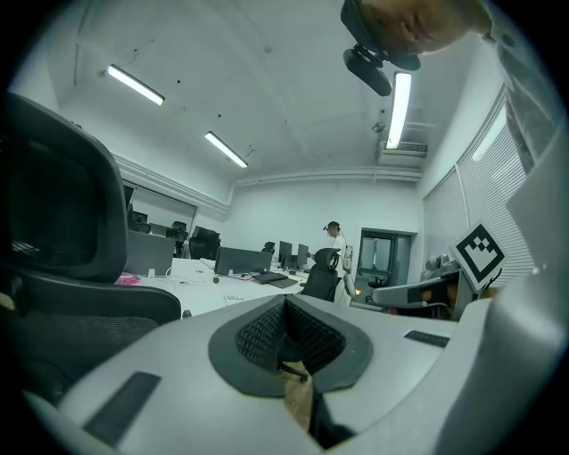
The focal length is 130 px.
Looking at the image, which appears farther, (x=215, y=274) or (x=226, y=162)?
(x=226, y=162)

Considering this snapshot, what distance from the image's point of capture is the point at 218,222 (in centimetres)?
425.4

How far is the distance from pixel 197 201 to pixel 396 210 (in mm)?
4877

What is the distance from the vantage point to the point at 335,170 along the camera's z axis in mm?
2689

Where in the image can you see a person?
(336, 244)

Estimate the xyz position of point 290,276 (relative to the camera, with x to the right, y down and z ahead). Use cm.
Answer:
(7.4, 62.5, 166.6)

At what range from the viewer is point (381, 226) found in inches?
94.30

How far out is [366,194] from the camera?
2.664 meters

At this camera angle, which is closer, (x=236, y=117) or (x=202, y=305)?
(x=202, y=305)

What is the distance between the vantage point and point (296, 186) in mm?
3465

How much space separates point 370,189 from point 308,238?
5.896 feet

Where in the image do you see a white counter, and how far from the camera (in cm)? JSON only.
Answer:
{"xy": [202, 293], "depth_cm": 65.1}

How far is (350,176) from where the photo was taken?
262.2 centimetres

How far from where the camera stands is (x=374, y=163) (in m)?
2.720

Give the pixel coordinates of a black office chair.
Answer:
(61, 258)

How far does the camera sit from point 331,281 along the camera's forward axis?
741 mm

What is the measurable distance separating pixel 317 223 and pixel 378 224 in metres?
1.291

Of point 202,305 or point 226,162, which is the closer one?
point 202,305

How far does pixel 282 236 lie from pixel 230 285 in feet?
7.816

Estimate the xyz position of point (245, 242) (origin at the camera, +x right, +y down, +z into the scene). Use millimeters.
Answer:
(-1091, 414, 3688)
